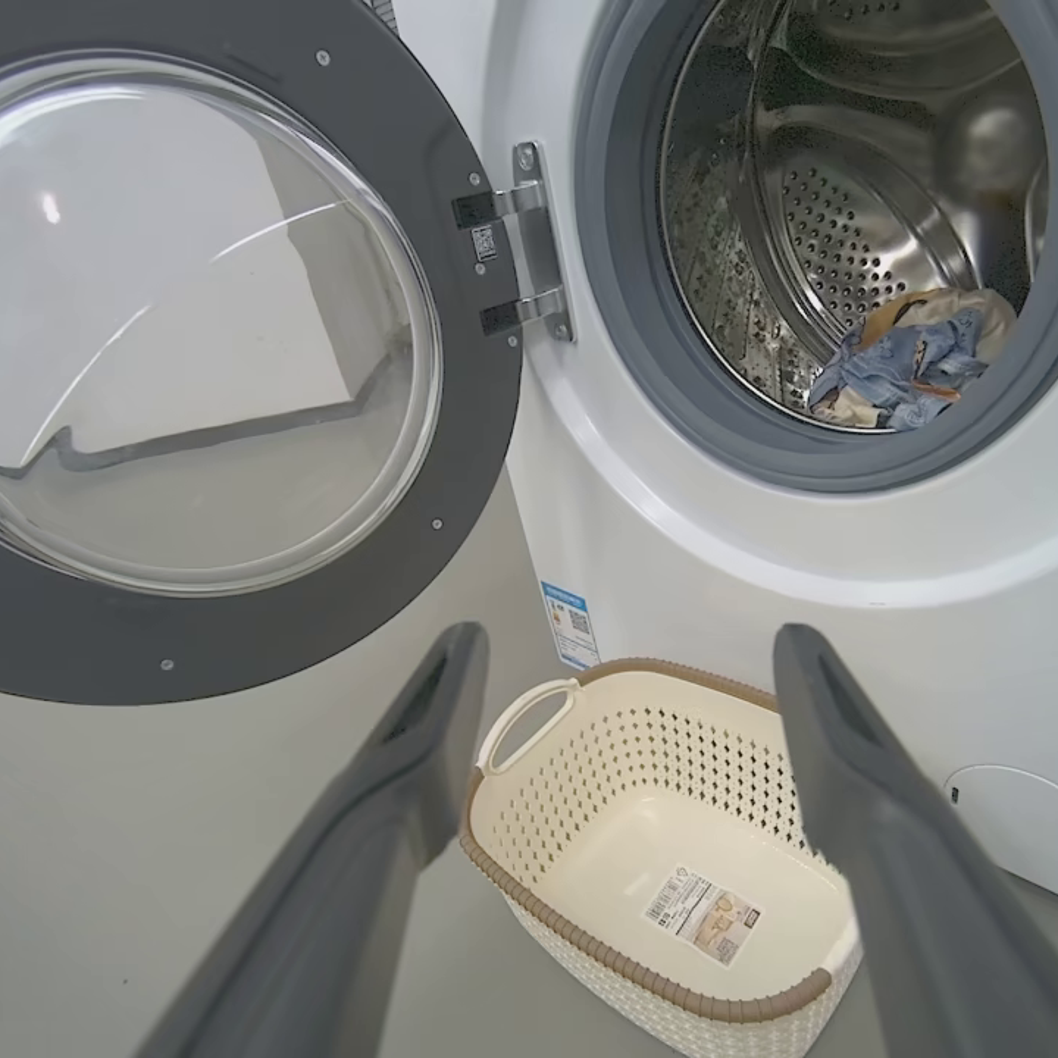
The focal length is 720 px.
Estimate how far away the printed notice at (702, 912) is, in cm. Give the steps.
Physical size ≈ 6.8 cm
Endpoints: (662, 888), (745, 938)
Size in pixels = √((745 − 662)² + (938 − 888)²) = 97 px
Distance from the camera = focal length × physical size ÷ size in pixels = 720 × 6.8 ÷ 97 = 50.5 cm
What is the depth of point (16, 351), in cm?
34.2
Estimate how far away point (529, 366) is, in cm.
55.7
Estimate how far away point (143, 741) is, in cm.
79.6
